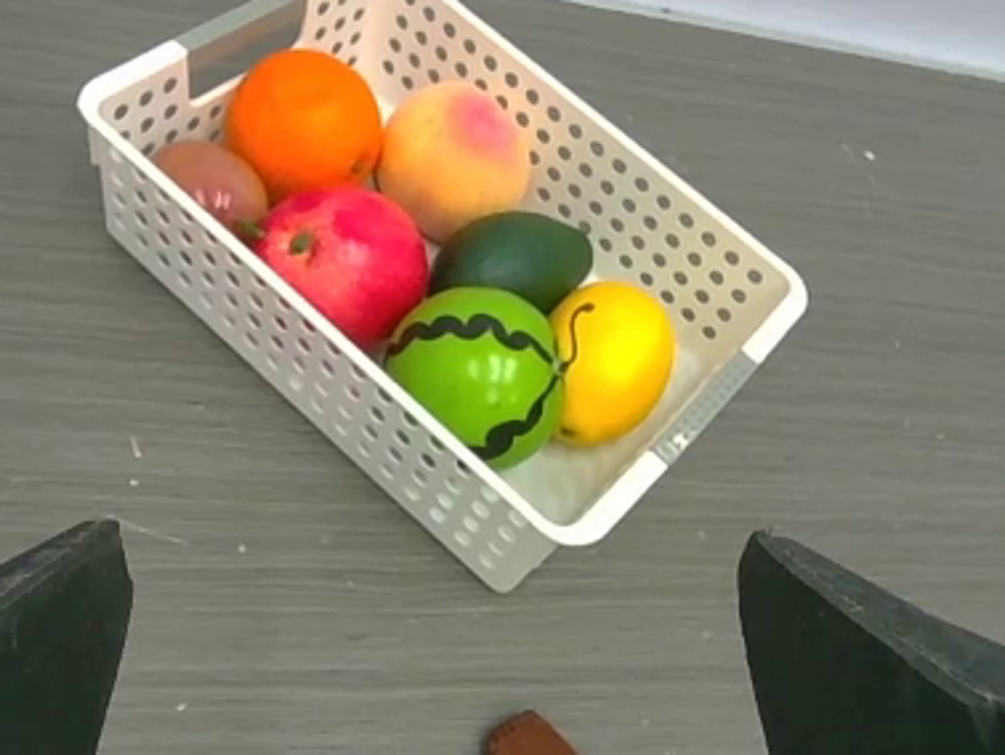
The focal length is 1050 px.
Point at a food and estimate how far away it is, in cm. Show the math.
Position in the image: (455, 158)
Edges: (400, 107), (501, 209)
Size in the image = √((501 - 400)² + (209 - 107)²) = 144 px
True size ≈ 7.3 cm
Distance = focal length · true size / size in the image = 1050 · 7.3 / 144 = 53.2 cm
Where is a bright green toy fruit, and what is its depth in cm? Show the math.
Position in the image: (474, 352)
Edges: (422, 303), (554, 427)
Size in the image = √((554 - 422)² + (427 - 303)²) = 181 px
True size ≈ 7.7 cm
Distance = focal length · true size / size in the image = 1050 · 7.7 / 181 = 44.7 cm
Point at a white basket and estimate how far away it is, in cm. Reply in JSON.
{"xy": [373, 11], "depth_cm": 56.8}
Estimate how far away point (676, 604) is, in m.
0.49
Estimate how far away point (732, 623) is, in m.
0.50
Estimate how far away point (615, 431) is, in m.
0.49
